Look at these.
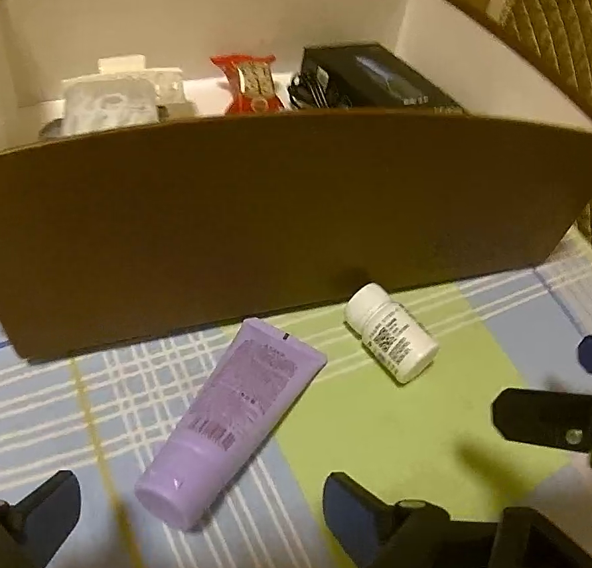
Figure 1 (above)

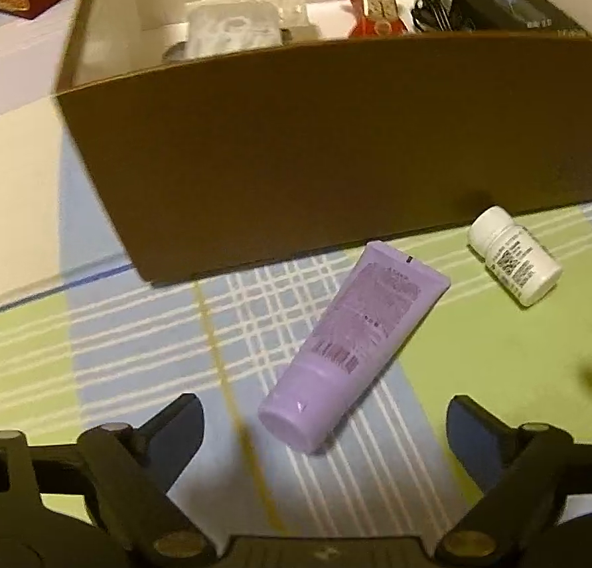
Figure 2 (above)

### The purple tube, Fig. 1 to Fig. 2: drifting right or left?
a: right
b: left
a

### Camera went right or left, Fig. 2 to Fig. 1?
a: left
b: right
b

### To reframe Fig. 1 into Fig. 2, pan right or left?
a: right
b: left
b

